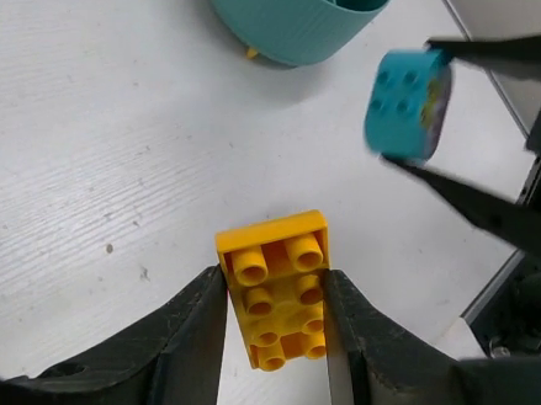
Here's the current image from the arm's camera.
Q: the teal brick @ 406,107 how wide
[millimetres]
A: 44 mm
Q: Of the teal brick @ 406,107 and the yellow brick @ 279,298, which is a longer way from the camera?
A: the teal brick
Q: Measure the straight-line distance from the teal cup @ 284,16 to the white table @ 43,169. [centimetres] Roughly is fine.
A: 21 cm
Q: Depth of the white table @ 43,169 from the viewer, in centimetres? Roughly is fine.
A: 30 cm
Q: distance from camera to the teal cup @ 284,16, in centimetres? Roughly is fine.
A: 37 cm
